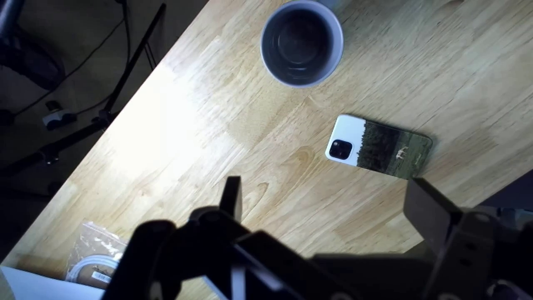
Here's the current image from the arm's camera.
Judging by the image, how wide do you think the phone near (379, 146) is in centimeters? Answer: Approximately 7.7 cm.
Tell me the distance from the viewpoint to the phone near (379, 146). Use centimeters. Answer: Depth: 46.6 cm.
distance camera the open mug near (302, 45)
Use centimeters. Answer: Its depth is about 42.2 cm.
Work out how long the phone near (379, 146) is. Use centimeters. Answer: Estimated 15.4 cm.
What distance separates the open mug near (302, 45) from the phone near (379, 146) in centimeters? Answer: Just about 19.0 cm.
